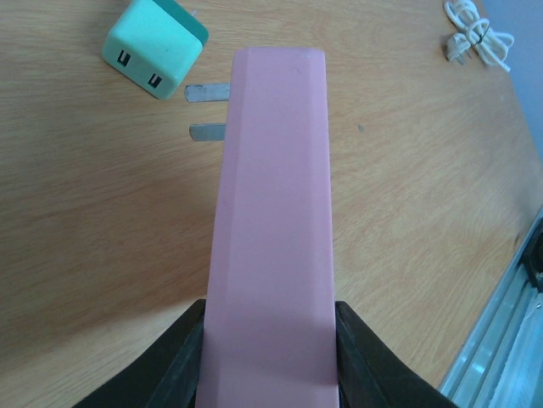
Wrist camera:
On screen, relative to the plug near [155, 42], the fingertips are lower.
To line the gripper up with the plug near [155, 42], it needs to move 60 millimeters left.
